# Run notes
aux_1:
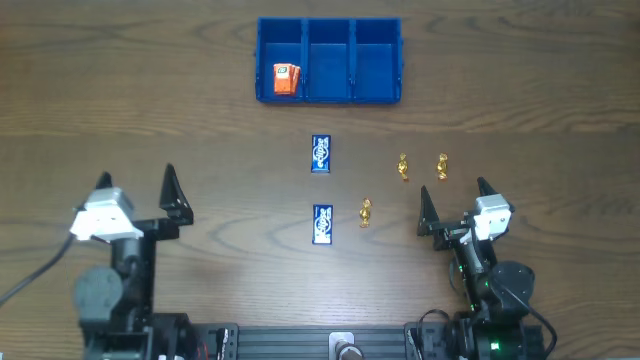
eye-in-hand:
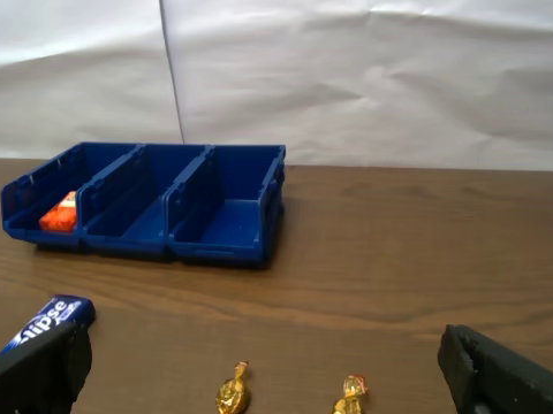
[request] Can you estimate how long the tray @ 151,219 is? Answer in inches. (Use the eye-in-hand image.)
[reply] 12.2 in
